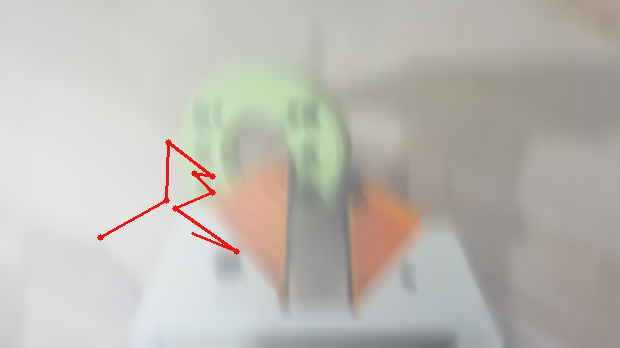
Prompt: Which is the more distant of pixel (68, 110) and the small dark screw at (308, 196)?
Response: Pixel (68, 110).

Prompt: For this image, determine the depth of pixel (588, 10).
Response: 0.184 m.

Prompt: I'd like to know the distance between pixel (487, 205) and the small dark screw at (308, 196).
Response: 0.089 m.

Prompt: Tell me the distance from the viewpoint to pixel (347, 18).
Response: 0.207 m.

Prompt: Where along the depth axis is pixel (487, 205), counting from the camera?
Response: 0.206 m.

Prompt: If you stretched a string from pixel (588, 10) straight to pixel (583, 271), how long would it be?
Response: 0.123 m.

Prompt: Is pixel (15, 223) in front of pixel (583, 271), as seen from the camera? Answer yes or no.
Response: No.

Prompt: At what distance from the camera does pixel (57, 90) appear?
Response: 0.250 m.

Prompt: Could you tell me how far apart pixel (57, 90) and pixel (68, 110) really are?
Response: 0.014 m.

